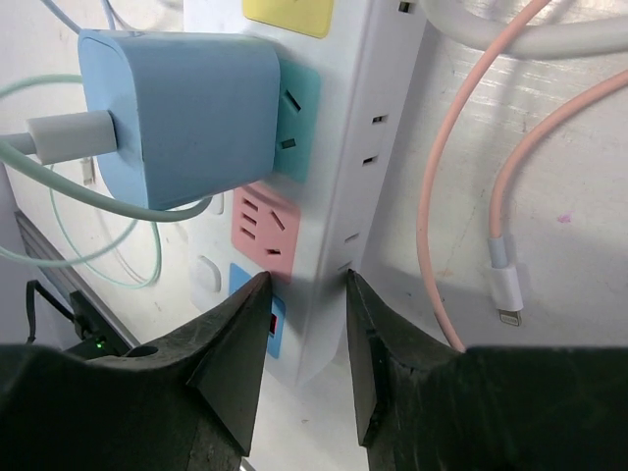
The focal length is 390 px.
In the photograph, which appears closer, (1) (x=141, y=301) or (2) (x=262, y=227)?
(2) (x=262, y=227)

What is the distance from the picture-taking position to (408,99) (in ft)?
0.392

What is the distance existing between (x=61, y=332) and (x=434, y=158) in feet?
2.390

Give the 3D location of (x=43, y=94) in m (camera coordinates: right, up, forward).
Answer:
(-0.242, 0.121, 0.331)

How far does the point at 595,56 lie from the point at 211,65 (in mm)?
88

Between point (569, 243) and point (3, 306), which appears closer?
point (569, 243)

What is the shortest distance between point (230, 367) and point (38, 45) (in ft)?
1.127

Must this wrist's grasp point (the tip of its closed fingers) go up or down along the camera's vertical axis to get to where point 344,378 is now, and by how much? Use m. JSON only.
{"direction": "down", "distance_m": 0.052}

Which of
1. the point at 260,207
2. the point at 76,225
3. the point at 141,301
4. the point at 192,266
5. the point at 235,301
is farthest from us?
the point at 76,225

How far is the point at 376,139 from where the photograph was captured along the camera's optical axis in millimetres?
112

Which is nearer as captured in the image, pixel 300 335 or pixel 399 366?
pixel 399 366

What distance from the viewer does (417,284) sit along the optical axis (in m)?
0.141

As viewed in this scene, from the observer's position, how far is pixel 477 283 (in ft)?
0.410

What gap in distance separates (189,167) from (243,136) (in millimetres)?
17

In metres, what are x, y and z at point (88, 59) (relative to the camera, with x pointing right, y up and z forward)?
(-0.053, 0.039, 0.086)

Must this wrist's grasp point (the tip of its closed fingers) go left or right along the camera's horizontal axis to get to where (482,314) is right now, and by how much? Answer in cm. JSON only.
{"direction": "right", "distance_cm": 5.9}

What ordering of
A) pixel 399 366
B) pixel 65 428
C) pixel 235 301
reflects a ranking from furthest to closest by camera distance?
pixel 235 301 → pixel 399 366 → pixel 65 428

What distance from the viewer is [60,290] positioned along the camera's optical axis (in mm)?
531

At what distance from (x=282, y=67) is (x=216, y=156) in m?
0.032

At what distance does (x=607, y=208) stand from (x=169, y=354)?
107 millimetres

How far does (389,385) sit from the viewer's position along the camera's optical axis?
5.4 centimetres

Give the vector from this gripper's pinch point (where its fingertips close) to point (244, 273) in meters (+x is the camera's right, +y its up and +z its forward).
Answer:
(-0.025, 0.003, 0.004)

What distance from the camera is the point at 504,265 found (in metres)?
0.116

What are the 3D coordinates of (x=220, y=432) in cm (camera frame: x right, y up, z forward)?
(-2.1, -4.2, 8.1)

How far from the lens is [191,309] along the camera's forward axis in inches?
10.93

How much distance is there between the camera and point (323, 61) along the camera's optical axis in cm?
9.9

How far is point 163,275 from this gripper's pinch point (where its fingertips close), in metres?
0.182
